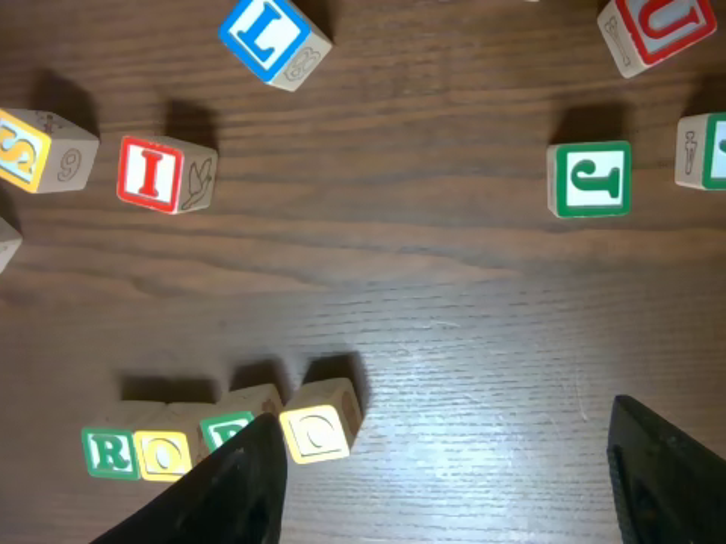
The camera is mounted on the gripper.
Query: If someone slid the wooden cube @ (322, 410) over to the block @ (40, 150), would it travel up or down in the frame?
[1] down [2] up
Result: [2]
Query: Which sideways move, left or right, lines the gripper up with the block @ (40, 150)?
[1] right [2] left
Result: [2]
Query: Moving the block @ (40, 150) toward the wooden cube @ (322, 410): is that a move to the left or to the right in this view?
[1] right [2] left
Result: [1]
